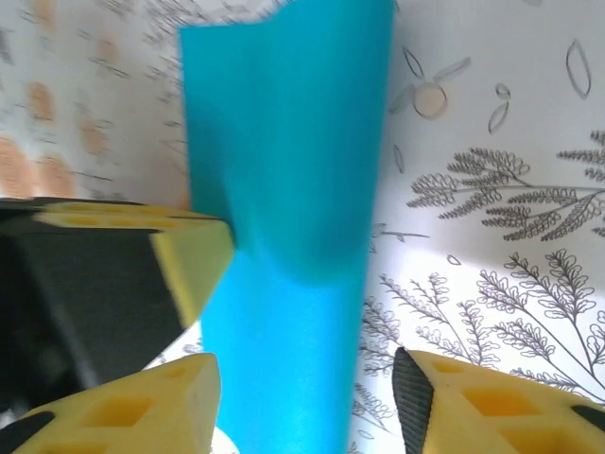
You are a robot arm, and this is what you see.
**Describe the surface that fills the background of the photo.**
It is a white surface printed with line-drawn leaves and some orange, flower-like shapes.

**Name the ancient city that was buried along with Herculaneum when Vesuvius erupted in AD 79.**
Pompeii

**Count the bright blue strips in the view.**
One

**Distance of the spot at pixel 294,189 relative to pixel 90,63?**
about 4.4 inches

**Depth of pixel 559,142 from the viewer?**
about 3.7 inches

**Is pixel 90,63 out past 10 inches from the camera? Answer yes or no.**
no

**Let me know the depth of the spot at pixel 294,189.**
about 4.9 inches

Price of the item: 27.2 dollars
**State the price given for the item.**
27.2 dollars

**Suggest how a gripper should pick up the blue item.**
Close the fingers gently across its narrow width and lift it slowly, since it looks thin and flexible.

